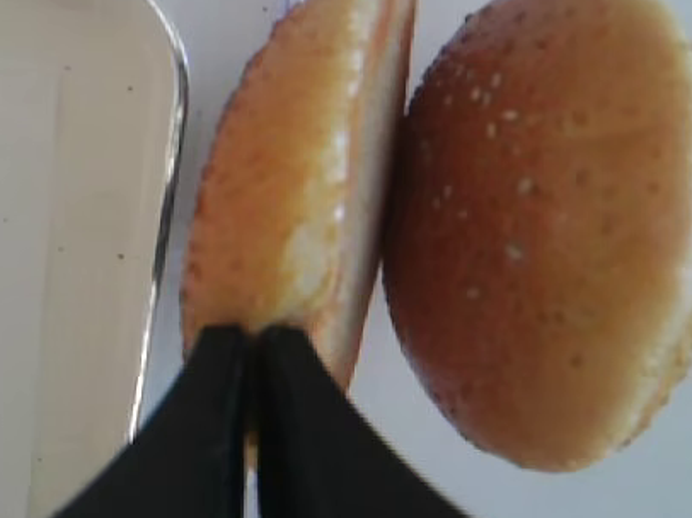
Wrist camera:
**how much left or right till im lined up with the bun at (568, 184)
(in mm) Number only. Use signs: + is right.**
49

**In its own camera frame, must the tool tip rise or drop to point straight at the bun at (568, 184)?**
up

